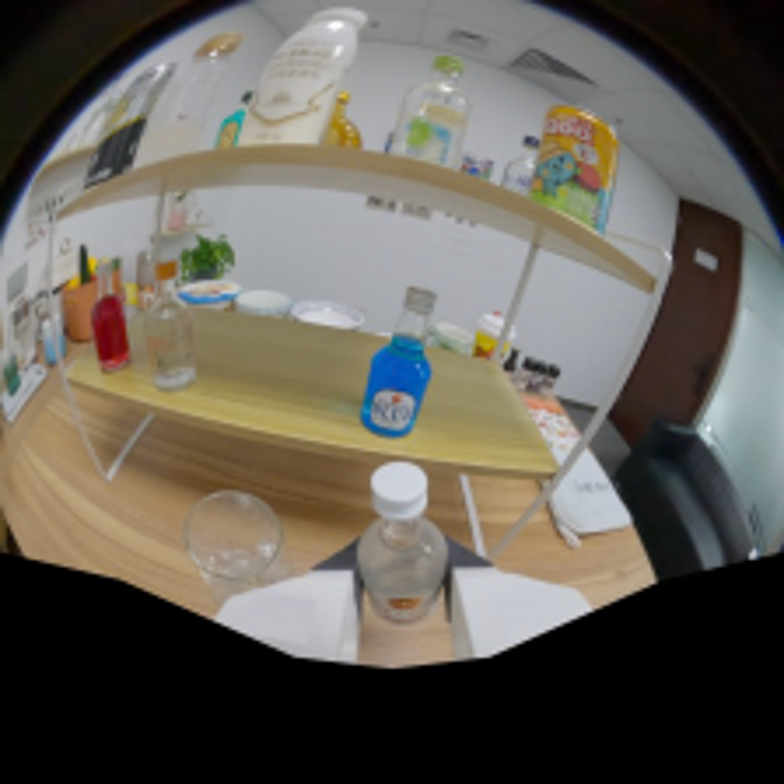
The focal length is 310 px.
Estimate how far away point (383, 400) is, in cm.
19.4
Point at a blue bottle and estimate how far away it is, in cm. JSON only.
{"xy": [397, 379], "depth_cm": 18.7}
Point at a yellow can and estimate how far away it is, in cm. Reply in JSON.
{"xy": [582, 197], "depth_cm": 11.9}
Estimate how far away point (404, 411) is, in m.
0.197
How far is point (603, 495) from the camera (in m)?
0.410
